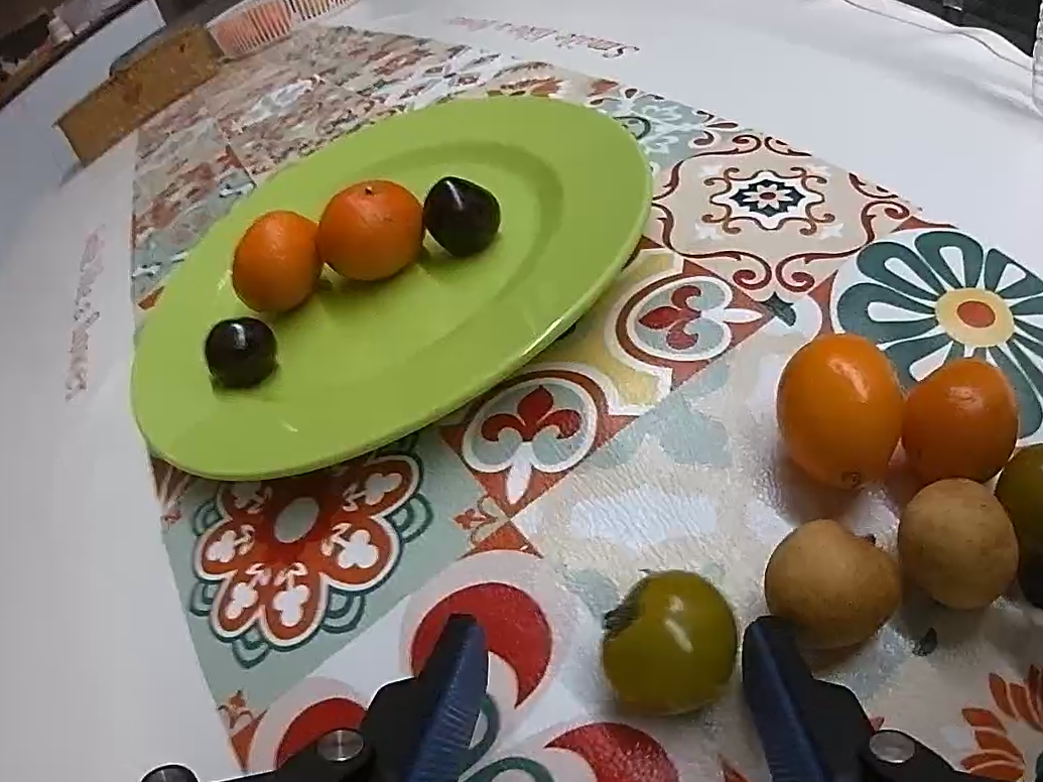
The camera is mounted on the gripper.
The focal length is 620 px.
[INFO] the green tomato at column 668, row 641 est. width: 26 millimetres.
